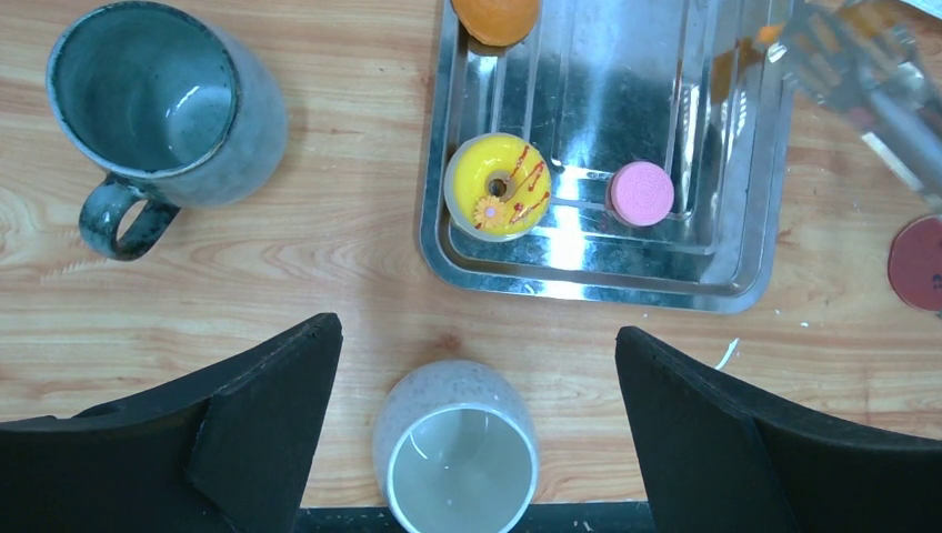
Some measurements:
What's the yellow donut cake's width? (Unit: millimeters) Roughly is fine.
67
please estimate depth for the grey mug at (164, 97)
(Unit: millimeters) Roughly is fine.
283
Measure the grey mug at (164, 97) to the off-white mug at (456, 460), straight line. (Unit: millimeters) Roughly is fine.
290
